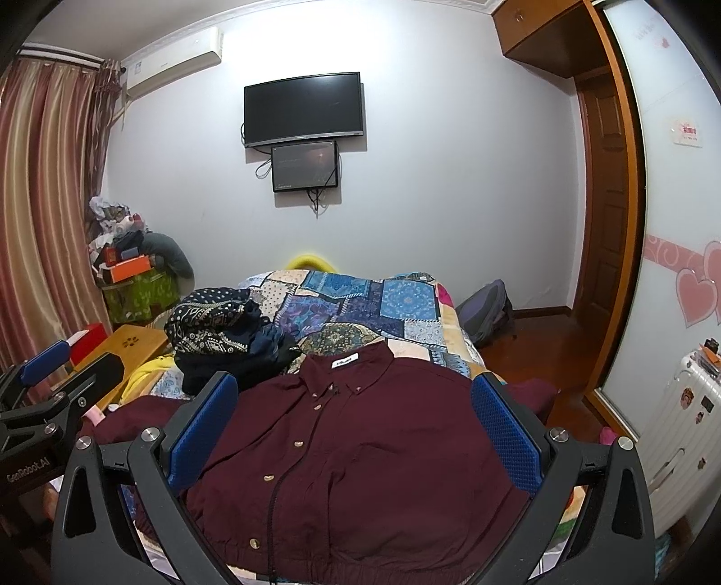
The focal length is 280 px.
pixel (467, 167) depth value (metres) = 1.51
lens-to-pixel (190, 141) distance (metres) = 1.42
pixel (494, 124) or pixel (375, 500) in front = pixel (375, 500)
